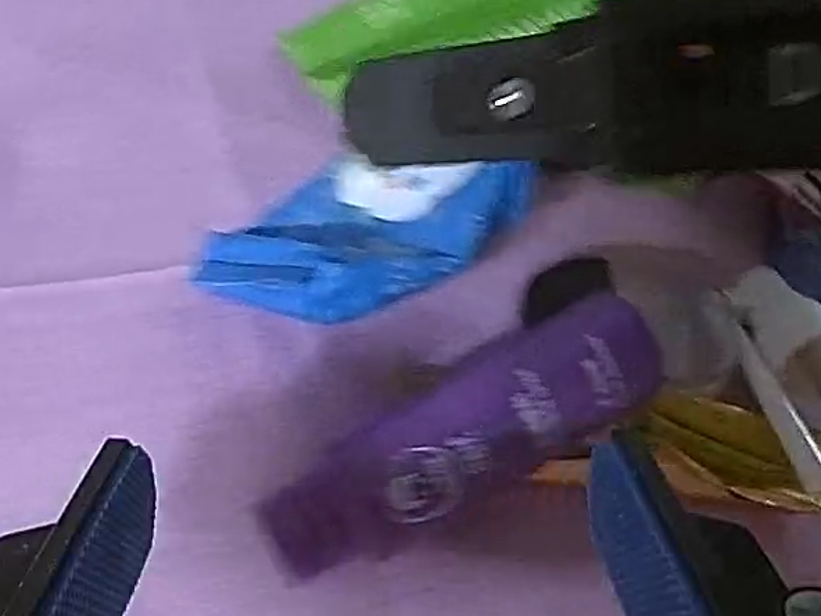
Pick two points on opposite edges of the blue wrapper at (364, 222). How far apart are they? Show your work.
Real size ≈ 3.7 cm
Edges: (336, 161), (399, 299)
Size in pixels = √((399 − 336)² + (299 − 161)²) = 152 px
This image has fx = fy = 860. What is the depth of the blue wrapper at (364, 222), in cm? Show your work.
Distance = focal length × real size / size in pixels = 860 × 3.7 / 152 = 20.9 cm
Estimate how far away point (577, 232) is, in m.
0.23
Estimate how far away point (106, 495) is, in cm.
9.7
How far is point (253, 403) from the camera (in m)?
0.17
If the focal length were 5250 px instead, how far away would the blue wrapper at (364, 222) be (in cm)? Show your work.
Distance = focal length × real size / size in pixels = 5250 × 3.7 / 152 = 127.8 cm
